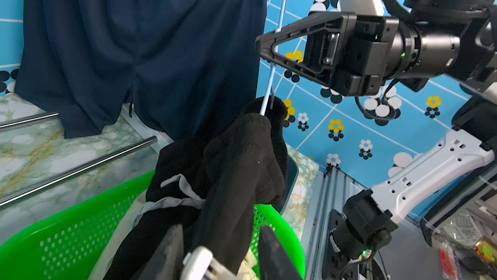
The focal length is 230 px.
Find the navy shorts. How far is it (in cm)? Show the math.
Pixel: (144, 9)
Endpoints: (23, 24), (263, 28)
Size in the image = sqrt((263 - 23)**2 + (28 - 24)**2) = 240 px
Physical size ~ 46.4 cm
Distance from the camera = focal length * physical size / size in the image = 230 * 46.4 / 240 = 44.5 cm
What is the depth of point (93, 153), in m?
0.498
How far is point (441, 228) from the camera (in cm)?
67.9
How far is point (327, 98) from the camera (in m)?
0.764
